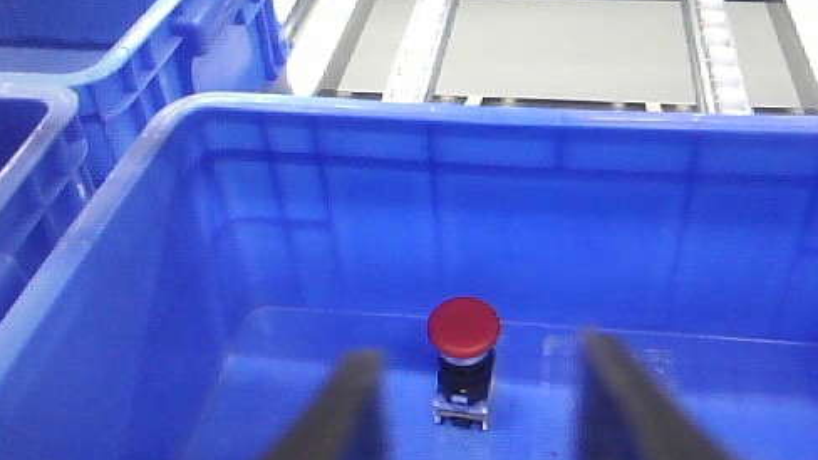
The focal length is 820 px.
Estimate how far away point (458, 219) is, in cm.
47.3
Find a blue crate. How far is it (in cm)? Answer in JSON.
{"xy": [802, 271], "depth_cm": 46.9}
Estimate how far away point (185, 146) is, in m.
0.444
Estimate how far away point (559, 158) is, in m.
0.439
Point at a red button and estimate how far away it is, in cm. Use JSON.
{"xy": [463, 323], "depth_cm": 43.3}
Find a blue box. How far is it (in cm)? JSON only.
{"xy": [12, 183], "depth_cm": 39.7}
